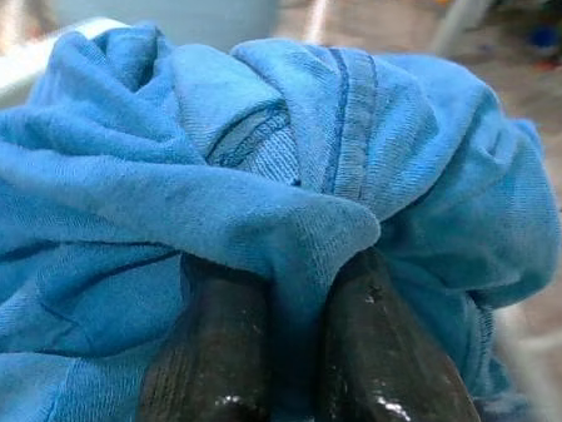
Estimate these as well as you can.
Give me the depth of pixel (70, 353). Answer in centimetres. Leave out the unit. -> 10.1
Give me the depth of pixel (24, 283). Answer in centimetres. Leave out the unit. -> 10.7
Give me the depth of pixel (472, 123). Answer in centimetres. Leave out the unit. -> 10.6
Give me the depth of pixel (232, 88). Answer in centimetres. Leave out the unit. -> 10.0
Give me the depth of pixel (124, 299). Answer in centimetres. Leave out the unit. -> 9.8
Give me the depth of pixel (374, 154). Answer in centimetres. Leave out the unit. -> 9.2
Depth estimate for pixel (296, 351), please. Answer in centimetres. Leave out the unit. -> 7.5
